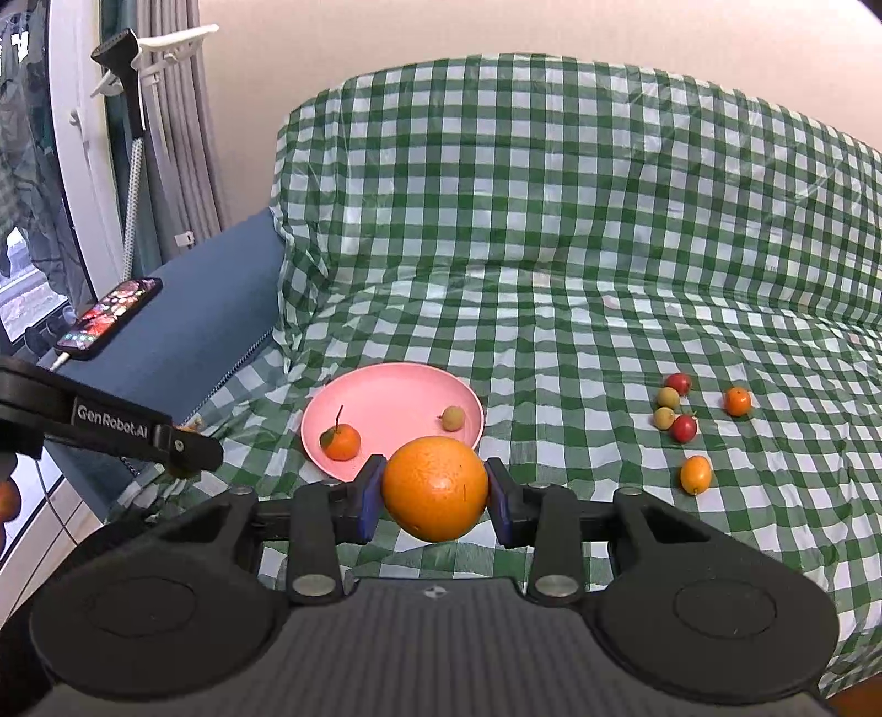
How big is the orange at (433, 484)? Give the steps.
True span ~ 3.5 cm
Edge pixels: (405, 442), (466, 533)
Apparent span = sqrt((466 - 405)**2 + (533 - 442)**2) = 110 px
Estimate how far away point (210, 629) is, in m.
0.042
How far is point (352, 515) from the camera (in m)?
0.095
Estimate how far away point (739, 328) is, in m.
0.589
